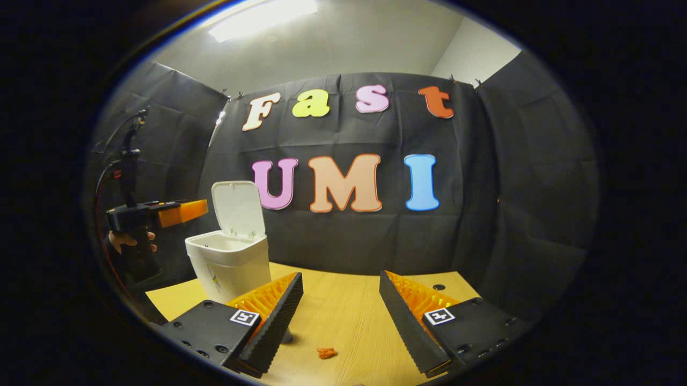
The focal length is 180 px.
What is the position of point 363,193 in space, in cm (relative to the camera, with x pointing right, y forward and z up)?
(11.3, 80.1, 8.5)

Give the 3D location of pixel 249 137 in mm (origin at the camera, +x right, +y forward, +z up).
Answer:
(-587, 979, 546)

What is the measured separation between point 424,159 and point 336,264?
0.709m

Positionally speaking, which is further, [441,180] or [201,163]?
[201,163]

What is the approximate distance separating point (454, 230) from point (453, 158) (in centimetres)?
38.1

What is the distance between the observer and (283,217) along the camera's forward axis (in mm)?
913

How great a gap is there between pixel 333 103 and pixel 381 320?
1.150 m

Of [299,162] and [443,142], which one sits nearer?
[443,142]

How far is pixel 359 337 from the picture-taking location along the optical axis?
0.325 meters

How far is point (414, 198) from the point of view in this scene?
2.398 feet

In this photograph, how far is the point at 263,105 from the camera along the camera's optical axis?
97.2cm

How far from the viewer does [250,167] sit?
3.168ft

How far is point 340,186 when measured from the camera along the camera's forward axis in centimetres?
82.8

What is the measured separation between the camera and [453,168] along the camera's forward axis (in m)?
0.676

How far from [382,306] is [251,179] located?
99.3cm

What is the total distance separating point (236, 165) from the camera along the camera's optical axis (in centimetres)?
99.5

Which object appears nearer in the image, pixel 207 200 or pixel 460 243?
pixel 460 243

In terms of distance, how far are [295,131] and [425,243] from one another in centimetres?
94.4

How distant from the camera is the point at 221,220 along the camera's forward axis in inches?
20.84

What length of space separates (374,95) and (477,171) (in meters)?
0.709

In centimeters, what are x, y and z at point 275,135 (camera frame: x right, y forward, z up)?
(-37.5, 92.9, 50.3)
